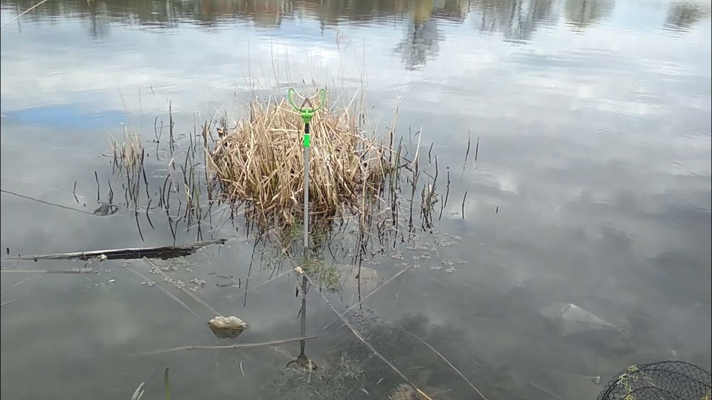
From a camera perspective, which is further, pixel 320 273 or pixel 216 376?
pixel 320 273

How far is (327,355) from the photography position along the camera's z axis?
3.31m

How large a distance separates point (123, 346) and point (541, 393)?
245 centimetres

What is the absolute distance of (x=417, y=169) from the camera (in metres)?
5.72

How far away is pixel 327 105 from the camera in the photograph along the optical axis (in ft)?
18.2

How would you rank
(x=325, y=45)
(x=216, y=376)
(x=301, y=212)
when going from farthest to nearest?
(x=325, y=45), (x=301, y=212), (x=216, y=376)

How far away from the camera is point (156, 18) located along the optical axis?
42.9ft

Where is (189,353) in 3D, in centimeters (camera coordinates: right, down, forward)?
(-98, 91, 327)

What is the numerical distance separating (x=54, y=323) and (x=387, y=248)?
242 centimetres

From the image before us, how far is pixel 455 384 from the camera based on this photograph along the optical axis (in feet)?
10.4

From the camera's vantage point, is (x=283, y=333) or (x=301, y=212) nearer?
(x=283, y=333)

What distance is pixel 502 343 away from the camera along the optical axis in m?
3.53

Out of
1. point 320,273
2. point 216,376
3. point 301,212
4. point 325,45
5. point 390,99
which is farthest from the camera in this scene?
point 325,45

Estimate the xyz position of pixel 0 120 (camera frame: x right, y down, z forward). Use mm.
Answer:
(-3202, -714, 4992)

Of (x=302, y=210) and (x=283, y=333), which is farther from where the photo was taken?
(x=302, y=210)

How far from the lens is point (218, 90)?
820 centimetres

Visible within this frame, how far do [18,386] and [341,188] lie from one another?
304cm

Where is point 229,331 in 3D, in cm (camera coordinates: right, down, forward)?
(-79, 82, 346)

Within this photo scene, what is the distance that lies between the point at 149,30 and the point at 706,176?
10.6 m

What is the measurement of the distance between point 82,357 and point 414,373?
1899 millimetres

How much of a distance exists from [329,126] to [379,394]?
2794 mm

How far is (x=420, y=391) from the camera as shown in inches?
121

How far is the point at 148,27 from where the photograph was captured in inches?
481
